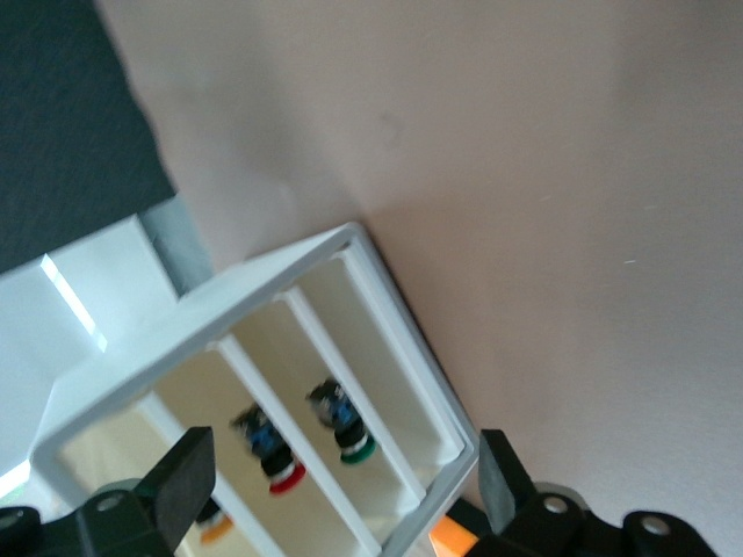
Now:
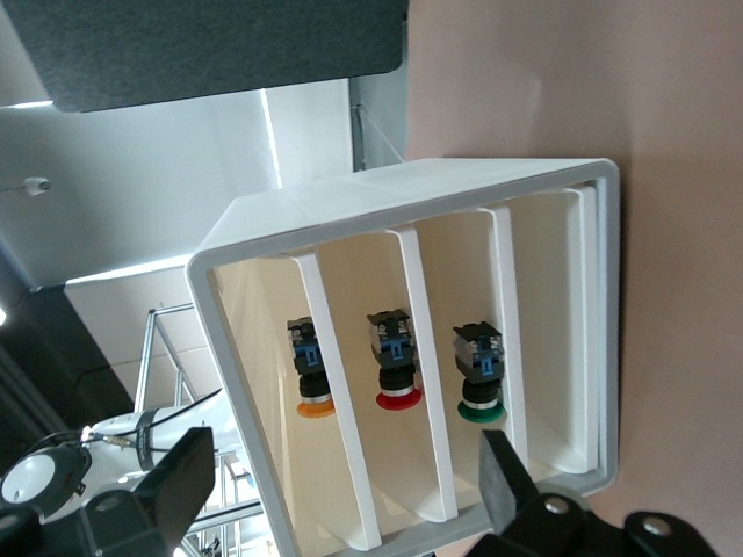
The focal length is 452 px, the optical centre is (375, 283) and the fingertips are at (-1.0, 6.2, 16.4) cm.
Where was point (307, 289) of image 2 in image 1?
[161, 426]
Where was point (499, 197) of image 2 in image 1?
[286, 282]
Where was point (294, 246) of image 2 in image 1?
[131, 395]
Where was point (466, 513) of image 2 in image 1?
[388, 544]
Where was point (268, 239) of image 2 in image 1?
[104, 401]
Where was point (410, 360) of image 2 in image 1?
[281, 441]
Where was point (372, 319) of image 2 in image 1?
[233, 423]
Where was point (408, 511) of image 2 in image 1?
out of view
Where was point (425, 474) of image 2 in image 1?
[341, 530]
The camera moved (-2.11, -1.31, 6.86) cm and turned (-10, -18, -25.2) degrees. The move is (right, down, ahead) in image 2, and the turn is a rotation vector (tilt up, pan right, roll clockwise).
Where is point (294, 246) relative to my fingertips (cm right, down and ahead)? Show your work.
Same point in image 1: (131, 395)
Lens distortion: small, but there's too little parallax to triangulate reliably
Depth ≈ 26.4 cm
Right of the camera = (x - centre x) · depth / focal length = (294 - 375) · 26.4 / 452 = -4.7 cm
Down from the camera = (y - centre y) · depth / focal length = (246 - 283) · 26.4 / 452 = -2.2 cm
From the fingertips = (right, down, depth) - fingertips = (-4.7, -2.2, 26.4) - (-1.0, 6.2, 16.4) = (-3.7, -8.4, 10.0) cm
Would closing now pinch that exact spot? no
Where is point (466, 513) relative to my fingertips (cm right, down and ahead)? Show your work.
Same point in image 1: (388, 544)
Lens distortion: small
Corrected for the turn = (388, 544) rotated by (10, 18, 25.2) degrees = (432, 465)
Disparity in y = 465 - 513 = -48 px
Pixels from centre = 465 - 283 = 182 px
Depth = (focal length · move down - pixels from centre · move ahead) / disparity = (452 · (-1.31) - 182 · 6.86) / (-48) = (-592.12 - 1248.52) / (-48) = -1840.64 / (-48) = 38.3 cm
Right of the camera ≈ 7.8 cm
Down from the camera ≈ 19.7 cm
From the fingertips = (right, down, depth) - fingertips = (7.8, 19.7, 38.3) - (-1.0, 6.2, 16.4) = (8.8, 13.5, 21.9) cm
Would closing now pinch that exact spot? no
